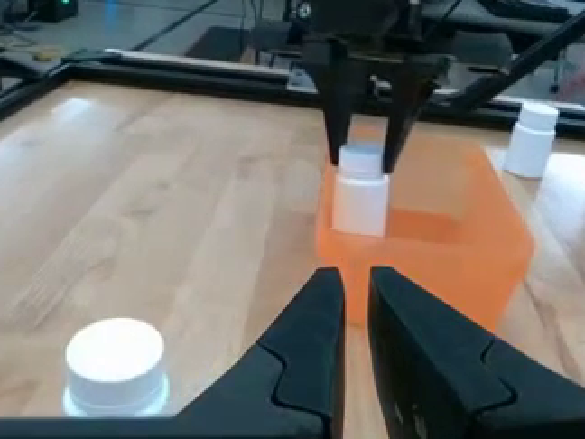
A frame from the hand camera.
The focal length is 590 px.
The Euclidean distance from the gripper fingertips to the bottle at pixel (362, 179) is 30 centimetres.
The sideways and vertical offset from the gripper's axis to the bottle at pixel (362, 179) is 3 centimetres right and 8 centimetres down.
